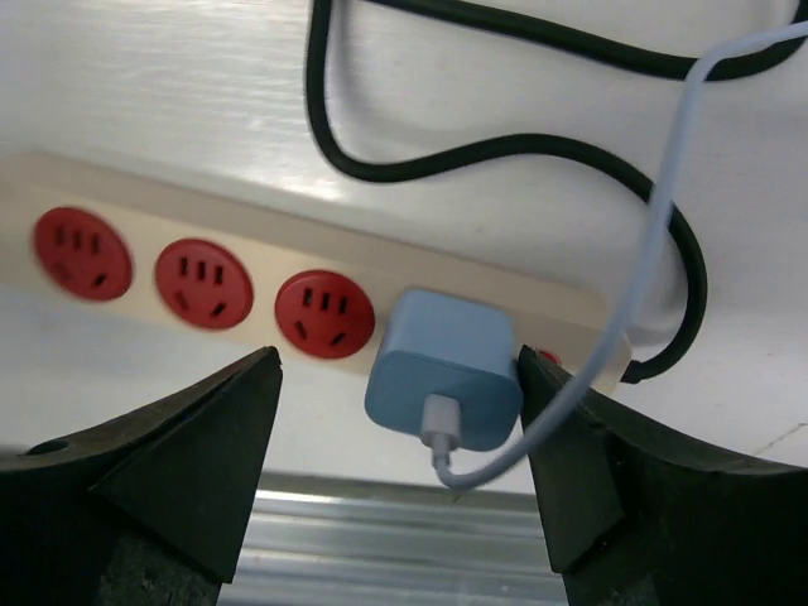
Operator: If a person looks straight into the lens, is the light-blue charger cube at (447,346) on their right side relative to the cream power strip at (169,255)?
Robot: No
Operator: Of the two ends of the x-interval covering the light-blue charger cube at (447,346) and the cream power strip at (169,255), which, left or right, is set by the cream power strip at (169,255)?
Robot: Left
